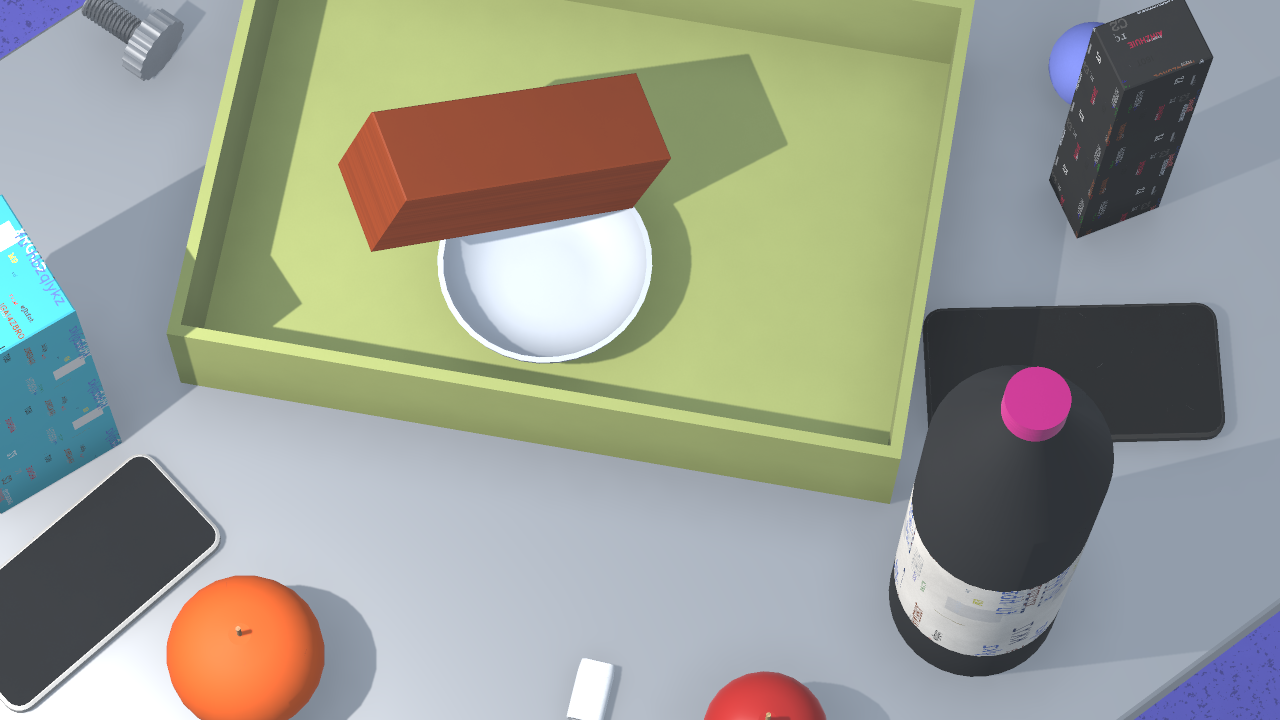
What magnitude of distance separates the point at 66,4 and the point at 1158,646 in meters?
1.284

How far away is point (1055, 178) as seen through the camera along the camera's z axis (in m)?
2.098

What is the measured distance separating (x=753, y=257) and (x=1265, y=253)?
276 millimetres

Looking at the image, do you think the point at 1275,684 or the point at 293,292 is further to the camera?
the point at 1275,684

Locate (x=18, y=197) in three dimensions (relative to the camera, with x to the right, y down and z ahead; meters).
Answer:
(-0.334, -0.087, 2.103)

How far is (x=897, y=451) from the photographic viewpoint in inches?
77.99

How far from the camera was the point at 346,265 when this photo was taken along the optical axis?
2088mm

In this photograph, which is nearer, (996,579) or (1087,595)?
(996,579)

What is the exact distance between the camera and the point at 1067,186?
2081mm

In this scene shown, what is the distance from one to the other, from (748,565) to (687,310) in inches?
5.68

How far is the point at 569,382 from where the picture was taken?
6.783 ft

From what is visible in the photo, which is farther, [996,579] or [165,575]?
[165,575]

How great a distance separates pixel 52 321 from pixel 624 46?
412 mm

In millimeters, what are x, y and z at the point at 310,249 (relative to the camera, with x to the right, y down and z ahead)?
(-176, -59, 2091)

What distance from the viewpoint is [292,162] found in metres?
2.108

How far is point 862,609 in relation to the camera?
203.0 centimetres

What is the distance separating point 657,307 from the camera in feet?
6.833
